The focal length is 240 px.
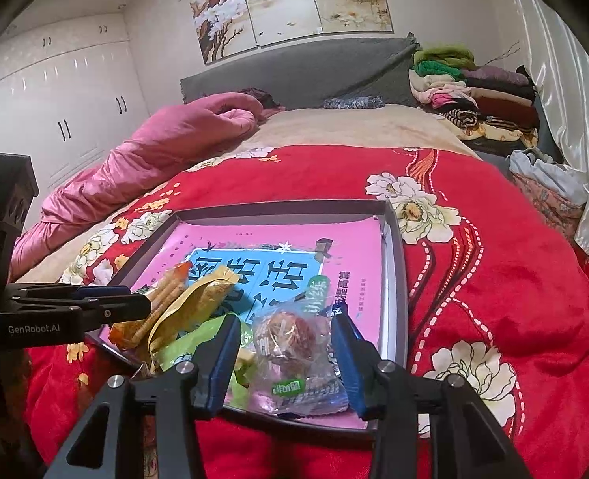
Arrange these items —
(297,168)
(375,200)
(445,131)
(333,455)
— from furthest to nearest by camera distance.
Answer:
(445,131)
(297,168)
(375,200)
(333,455)

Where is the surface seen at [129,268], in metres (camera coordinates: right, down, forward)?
(-0.209, 0.033, 0.256)

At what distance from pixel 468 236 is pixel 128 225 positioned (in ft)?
1.751

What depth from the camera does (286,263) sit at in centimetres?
24.2

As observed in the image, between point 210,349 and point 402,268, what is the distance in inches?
5.73

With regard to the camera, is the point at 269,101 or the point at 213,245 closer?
the point at 213,245

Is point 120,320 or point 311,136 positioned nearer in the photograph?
point 120,320

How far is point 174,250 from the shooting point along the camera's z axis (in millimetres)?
300

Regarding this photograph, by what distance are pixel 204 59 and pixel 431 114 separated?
214.6 centimetres

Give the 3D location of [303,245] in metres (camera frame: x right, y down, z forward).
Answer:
(0.010, 0.006, 0.259)

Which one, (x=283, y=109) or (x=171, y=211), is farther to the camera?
(x=283, y=109)

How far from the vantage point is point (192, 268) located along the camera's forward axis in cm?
26.5

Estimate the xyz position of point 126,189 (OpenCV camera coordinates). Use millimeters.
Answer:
(-525, -168, 616)

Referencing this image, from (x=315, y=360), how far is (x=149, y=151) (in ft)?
2.625

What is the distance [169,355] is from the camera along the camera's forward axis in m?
0.150

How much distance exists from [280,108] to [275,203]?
5.998 ft

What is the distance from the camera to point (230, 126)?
33.42 inches

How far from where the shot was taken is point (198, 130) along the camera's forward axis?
2.394 ft

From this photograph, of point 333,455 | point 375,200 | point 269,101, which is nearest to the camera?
point 333,455

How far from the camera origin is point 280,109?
1801 millimetres

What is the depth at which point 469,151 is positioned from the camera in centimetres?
51.6

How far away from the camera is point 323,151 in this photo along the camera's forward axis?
0.539m

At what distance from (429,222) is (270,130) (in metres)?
0.954
